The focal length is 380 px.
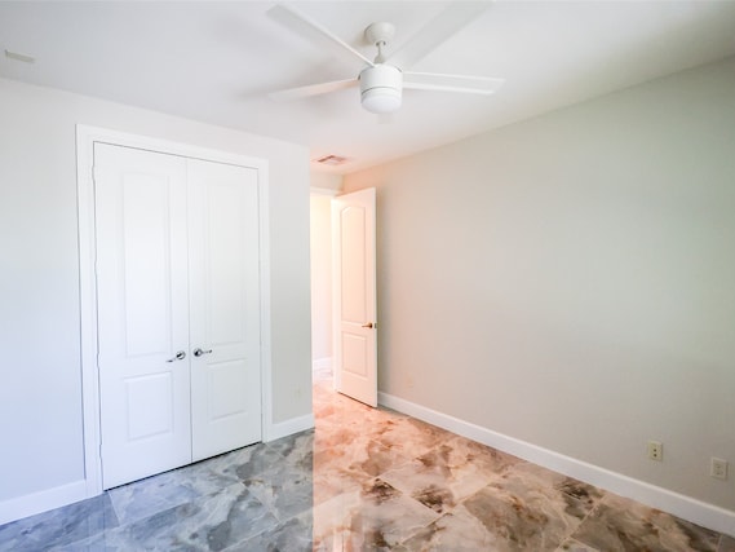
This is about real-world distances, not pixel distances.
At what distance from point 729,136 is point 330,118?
7.86ft

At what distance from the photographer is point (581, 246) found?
2.73m

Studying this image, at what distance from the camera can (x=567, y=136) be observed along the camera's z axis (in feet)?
9.11

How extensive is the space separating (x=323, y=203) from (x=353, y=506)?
4228 millimetres

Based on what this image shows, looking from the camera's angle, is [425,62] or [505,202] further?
[505,202]

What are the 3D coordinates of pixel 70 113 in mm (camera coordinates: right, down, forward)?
(-1903, -1041, 2347)

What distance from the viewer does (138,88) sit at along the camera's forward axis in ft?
7.63

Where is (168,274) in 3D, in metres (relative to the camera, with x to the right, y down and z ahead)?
(-1.47, -0.01, 2.73)

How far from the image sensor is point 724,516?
7.23ft

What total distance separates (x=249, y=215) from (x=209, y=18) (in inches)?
63.8

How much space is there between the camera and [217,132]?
2.97 m

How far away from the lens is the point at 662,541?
214 centimetres

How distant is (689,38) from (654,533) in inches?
104

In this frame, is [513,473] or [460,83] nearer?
[460,83]

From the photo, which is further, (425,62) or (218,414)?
(218,414)

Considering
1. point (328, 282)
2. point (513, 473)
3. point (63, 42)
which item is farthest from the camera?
point (328, 282)

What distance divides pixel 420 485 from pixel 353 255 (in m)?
2.35

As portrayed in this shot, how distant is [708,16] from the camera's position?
181cm

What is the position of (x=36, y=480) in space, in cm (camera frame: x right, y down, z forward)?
(-203, 125, 224)

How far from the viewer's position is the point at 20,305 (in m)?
2.18

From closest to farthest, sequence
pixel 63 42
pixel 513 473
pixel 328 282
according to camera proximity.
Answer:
pixel 63 42 < pixel 513 473 < pixel 328 282

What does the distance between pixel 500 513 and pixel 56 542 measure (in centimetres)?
255

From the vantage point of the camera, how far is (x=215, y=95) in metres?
2.44
